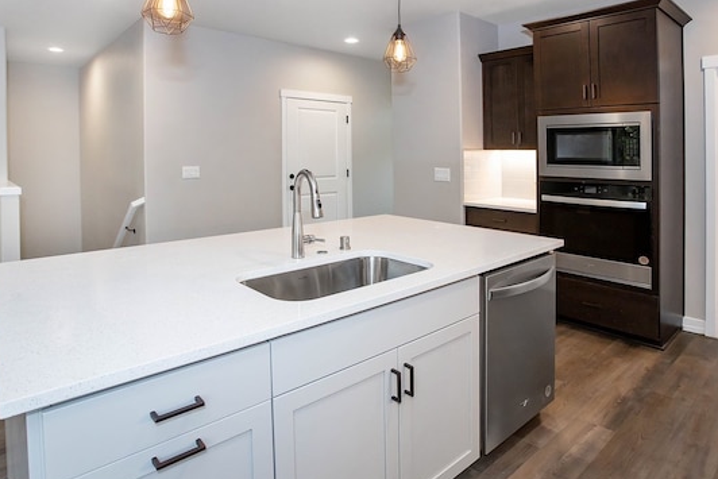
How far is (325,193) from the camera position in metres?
5.84

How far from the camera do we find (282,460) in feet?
4.35

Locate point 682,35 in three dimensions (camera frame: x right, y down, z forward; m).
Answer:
(2.35, -1.48, 3.56)

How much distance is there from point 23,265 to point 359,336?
1384 millimetres

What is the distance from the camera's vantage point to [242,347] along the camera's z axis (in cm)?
120

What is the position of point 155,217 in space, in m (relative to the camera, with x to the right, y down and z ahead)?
(-1.89, -0.20, 4.56)

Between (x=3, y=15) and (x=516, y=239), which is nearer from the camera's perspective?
(x=516, y=239)

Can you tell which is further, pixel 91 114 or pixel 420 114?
pixel 91 114

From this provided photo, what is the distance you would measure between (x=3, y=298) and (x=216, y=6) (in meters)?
3.33

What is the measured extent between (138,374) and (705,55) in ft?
13.5

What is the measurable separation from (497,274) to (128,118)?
13.8 ft

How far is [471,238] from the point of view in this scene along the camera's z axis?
2439mm

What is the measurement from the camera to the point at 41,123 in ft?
21.4

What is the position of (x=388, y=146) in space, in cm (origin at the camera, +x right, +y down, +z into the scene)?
(39, -126, 659)

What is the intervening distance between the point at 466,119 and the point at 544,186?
99 centimetres

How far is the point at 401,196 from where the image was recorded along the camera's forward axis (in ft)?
16.4

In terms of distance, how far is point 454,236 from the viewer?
2.48 m

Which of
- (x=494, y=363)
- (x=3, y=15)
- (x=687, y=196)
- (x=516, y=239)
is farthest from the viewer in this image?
(x=3, y=15)

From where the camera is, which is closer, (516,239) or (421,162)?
(516,239)

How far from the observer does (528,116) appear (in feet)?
13.9

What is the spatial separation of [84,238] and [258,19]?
4363mm

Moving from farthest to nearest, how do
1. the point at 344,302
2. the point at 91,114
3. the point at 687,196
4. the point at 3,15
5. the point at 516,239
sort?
the point at 91,114
the point at 3,15
the point at 687,196
the point at 516,239
the point at 344,302

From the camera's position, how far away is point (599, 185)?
3530mm
